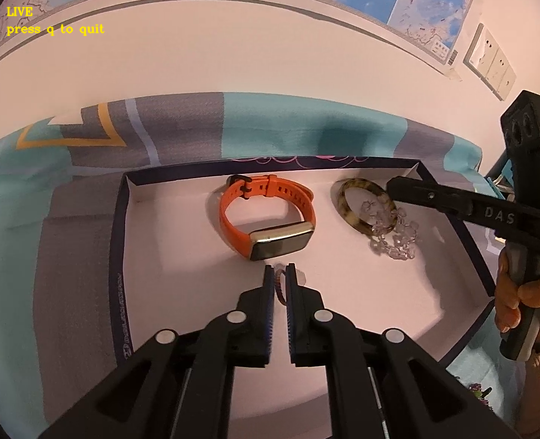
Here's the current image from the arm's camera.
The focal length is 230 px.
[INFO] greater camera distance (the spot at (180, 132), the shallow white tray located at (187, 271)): the spot at (180, 132)
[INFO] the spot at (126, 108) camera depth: 16.0 cm
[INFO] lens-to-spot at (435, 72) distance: 21.4 cm
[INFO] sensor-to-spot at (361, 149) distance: 27.3 cm
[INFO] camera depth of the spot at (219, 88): 19.1 cm
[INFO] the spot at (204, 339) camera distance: 6.8 cm
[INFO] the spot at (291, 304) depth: 8.7 cm
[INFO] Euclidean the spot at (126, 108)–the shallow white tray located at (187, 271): 15.4 cm
